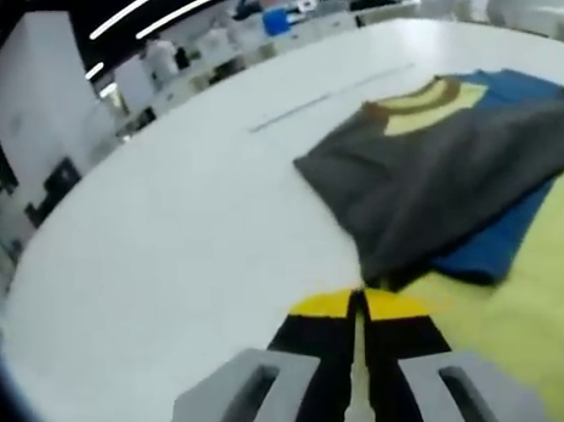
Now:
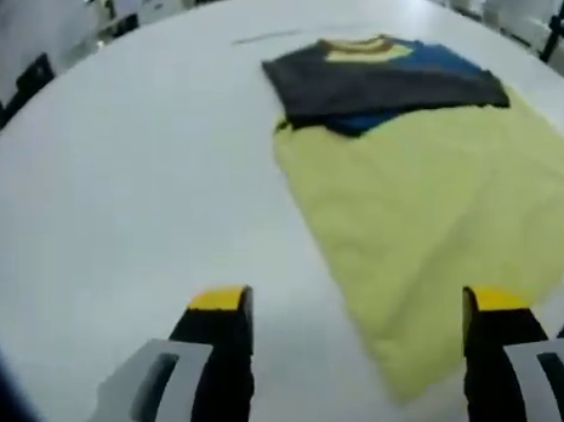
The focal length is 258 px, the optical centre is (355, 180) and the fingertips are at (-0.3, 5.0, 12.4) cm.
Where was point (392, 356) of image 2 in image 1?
out of view
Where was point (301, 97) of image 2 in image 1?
[377, 222]
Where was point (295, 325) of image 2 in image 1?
out of view
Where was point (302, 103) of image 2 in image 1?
[384, 234]
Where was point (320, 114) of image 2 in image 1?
[423, 252]
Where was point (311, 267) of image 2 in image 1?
out of view
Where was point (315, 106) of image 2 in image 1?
[405, 229]
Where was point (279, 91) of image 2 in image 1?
[333, 209]
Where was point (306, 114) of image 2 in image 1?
[400, 255]
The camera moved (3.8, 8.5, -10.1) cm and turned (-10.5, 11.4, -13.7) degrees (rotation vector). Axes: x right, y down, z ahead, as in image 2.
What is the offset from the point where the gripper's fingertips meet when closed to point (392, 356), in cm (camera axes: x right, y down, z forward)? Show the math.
Match in image 1: out of view, so can't triangulate
Depth ≈ 12.2 cm
Right of the camera ≈ 2.2 cm
Down from the camera ≈ 10.1 cm
From the fingertips = (right, down, depth) - fingertips = (2.2, 10.1, 12.2) - (-0.3, 5.0, 12.4) = (2.5, 5.1, -0.2) cm
Would the fingertips close on that exact spot? no
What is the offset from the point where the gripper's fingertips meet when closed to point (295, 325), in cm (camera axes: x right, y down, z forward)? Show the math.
Match in image 1: out of view, so can't triangulate
Depth ≈ 13.0 cm
Right of the camera ≈ -3.5 cm
Down from the camera ≈ 8.4 cm
From the fingertips = (right, down, depth) - fingertips = (-3.5, 8.4, 13.0) - (-0.3, 5.0, 12.4) = (-3.2, 3.4, 0.6) cm
Would the fingertips close on that exact spot? no
